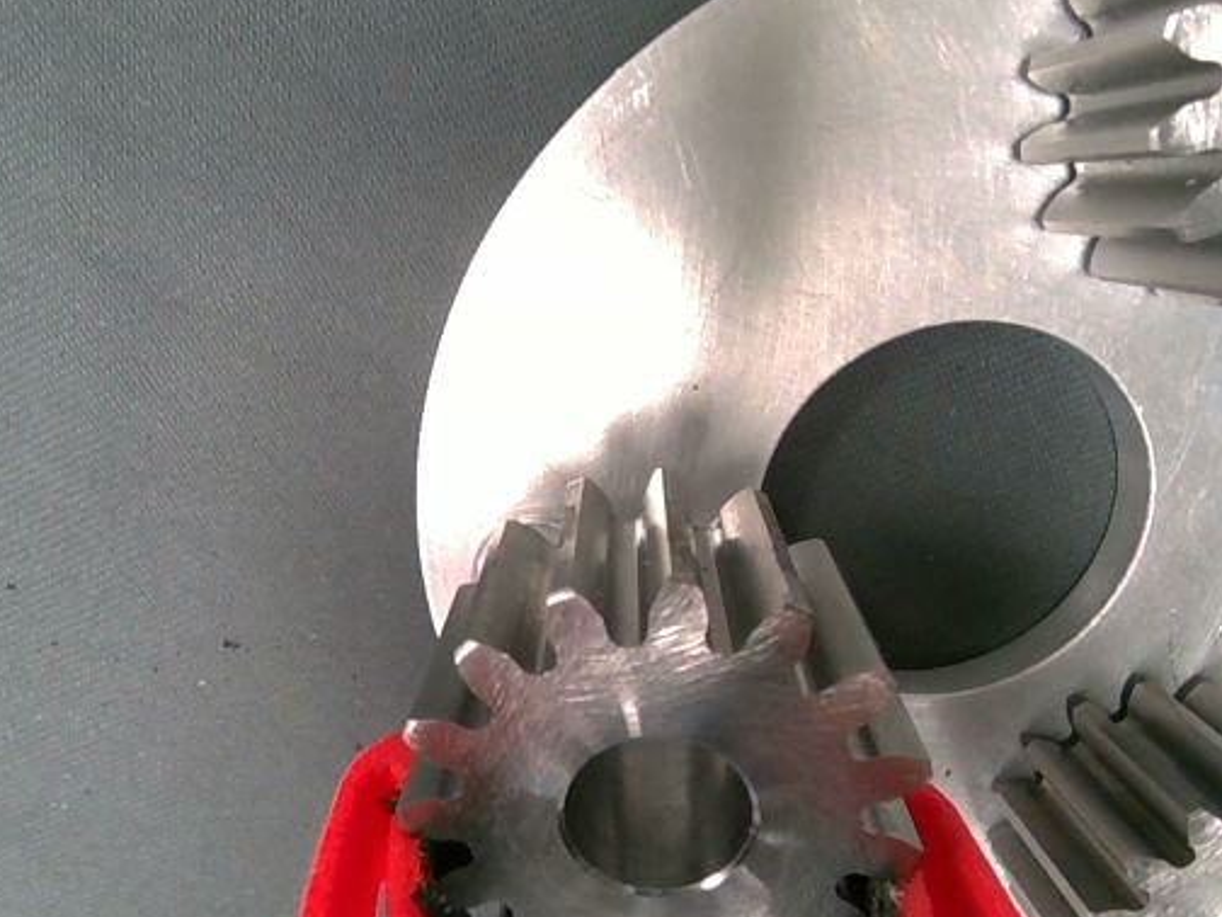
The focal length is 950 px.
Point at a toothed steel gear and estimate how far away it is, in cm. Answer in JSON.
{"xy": [1181, 129], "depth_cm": 7.9}
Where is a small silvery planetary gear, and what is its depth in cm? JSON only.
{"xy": [663, 806], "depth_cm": 7.9}
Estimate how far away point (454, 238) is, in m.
0.113
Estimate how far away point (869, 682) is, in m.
0.071
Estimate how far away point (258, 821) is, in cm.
14.3
